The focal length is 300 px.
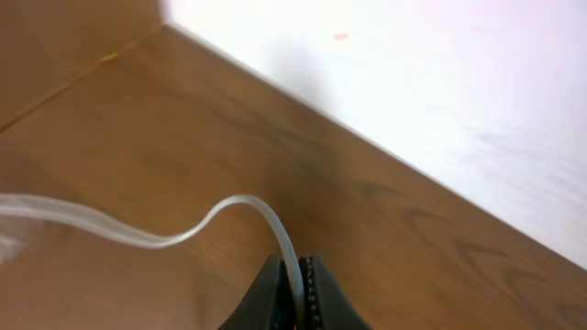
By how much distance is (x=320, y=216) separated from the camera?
1.605 feet

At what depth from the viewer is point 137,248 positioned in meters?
0.404

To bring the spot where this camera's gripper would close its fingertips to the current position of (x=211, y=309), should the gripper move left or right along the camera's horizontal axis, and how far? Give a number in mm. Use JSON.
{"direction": "left", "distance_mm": 110}

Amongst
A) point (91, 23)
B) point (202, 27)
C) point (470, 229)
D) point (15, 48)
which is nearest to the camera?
point (15, 48)

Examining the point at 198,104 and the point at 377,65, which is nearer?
the point at 377,65

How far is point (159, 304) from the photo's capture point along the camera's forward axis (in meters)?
0.380

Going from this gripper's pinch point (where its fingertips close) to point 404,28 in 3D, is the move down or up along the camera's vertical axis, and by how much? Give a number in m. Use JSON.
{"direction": "up", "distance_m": 0.220}

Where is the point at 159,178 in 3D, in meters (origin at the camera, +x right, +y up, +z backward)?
(-0.210, -0.020, -0.457)

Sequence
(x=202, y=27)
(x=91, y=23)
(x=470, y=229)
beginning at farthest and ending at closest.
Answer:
(x=202, y=27), (x=470, y=229), (x=91, y=23)

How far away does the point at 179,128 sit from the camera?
505 millimetres

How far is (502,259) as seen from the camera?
1.745 feet

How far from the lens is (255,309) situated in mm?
61

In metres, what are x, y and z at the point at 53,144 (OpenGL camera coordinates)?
(-0.364, 0.032, -0.444)

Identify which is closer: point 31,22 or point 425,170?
point 31,22

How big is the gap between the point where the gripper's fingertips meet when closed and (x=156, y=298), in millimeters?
366

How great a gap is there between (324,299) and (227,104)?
1.721ft

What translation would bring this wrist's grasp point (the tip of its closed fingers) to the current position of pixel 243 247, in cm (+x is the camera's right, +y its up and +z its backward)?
(-7.6, -8.8, -34.3)

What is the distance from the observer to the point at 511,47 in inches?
14.13

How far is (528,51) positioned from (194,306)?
1.719 ft

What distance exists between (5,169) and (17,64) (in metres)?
0.147

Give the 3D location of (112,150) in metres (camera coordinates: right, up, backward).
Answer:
(-0.285, 0.023, -0.460)

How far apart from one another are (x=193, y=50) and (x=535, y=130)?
599 mm

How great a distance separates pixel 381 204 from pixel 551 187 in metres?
0.266

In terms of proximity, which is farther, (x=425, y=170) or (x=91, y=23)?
(x=425, y=170)

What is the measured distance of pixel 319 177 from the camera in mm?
524

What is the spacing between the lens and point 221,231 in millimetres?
442

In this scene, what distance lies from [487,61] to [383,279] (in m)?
0.342
